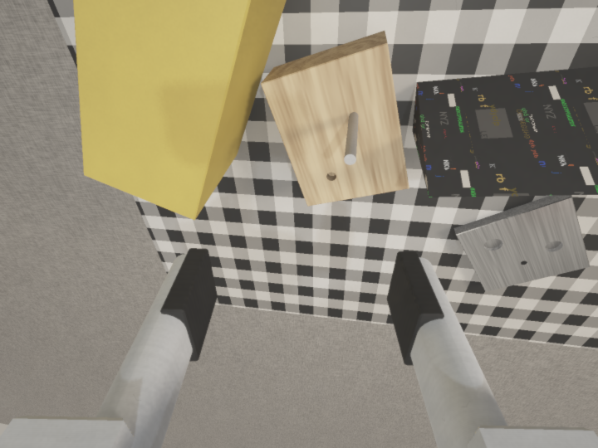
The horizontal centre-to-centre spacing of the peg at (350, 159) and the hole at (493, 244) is 15.7 cm.
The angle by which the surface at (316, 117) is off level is 0 degrees.
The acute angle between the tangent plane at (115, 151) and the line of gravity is 90 degrees.
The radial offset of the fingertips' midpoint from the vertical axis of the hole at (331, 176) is 1.5 cm.
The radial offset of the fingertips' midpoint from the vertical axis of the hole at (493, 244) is 15.3 cm.
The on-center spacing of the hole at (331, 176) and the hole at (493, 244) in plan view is 14.3 cm.
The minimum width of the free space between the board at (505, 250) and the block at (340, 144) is 7.3 cm.
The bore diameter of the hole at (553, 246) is 1.1 cm.
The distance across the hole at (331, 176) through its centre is 0.6 cm.
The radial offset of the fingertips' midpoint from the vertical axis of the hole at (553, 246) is 18.8 cm.
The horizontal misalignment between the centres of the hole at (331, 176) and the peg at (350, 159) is 4.1 cm.
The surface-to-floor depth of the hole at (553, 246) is 0.3 cm.
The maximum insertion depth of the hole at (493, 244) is 0.3 cm.
